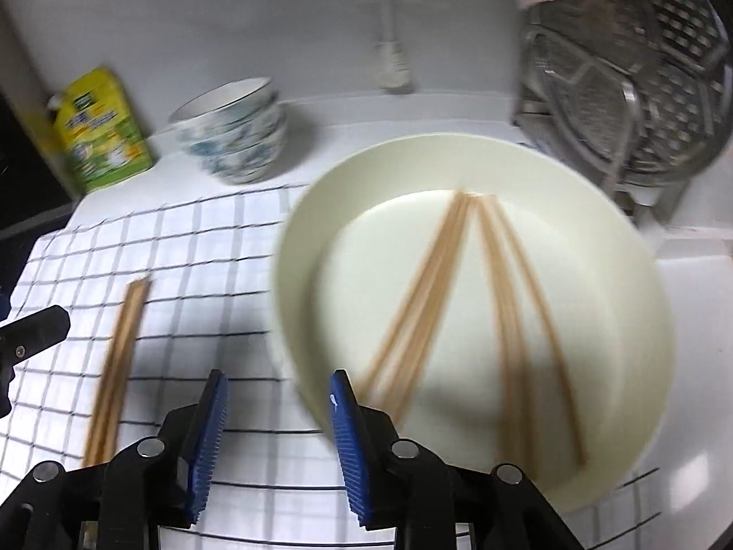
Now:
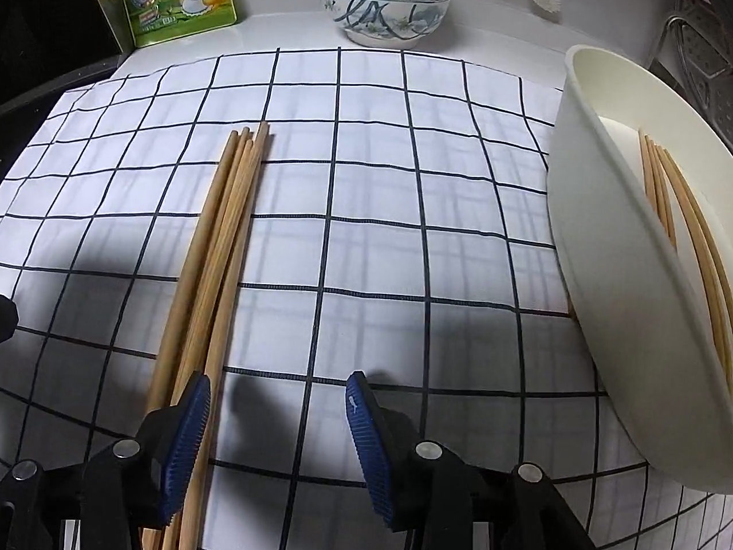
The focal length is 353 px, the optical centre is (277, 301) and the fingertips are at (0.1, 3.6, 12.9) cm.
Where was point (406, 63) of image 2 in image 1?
[241, 203]
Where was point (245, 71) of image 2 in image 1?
[142, 229]
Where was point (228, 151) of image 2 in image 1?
[125, 298]
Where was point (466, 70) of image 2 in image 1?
[287, 194]
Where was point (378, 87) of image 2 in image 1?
[220, 230]
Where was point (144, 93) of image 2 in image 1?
[85, 246]
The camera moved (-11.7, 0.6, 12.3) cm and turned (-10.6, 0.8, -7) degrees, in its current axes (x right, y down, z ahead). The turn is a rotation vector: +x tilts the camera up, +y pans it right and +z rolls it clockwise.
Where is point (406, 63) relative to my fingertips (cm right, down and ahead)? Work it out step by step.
Match in image 1: (241, 203)
Lens distortion: too large to triangulate
Depth ~ 19.9 cm
Right of the camera ~ 9.3 cm
Down from the camera ~ -17.1 cm
From the fingertips = (right, down, depth) - fingertips = (9.3, -17.1, 19.9) - (0.1, 3.6, 12.9) = (9.2, -20.7, 7.0) cm
Is that point where the fingertips would close? no
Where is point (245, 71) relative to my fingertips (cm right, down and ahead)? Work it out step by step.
Match in image 1: (142, 229)
Lens distortion: too large to triangulate
Depth ~ 22.1 cm
Right of the camera ~ -2.4 cm
Down from the camera ~ -17.0 cm
From the fingertips = (right, down, depth) - fingertips = (-2.4, -17.0, 22.1) - (0.1, 3.6, 12.9) = (-2.5, -20.6, 9.2) cm
Is that point where the fingertips would close? no
